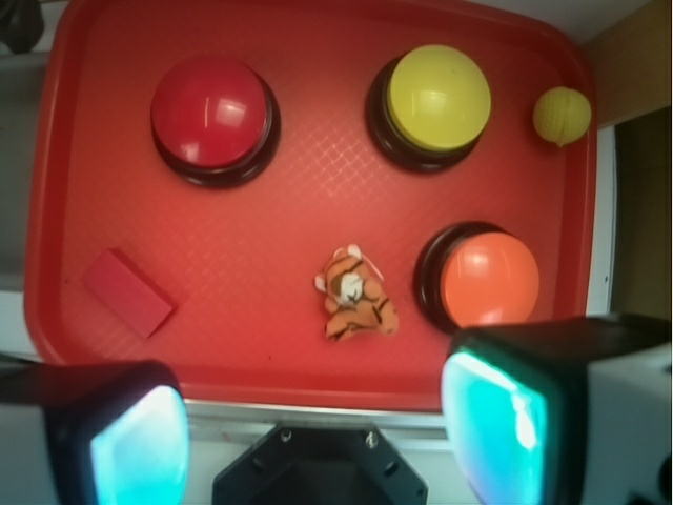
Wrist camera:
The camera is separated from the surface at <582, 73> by 0.255 m.
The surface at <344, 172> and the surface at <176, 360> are 0.177 m apart.
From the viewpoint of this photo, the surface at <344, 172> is 0.249 m away.
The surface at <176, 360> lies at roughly 0.237 m from the camera.
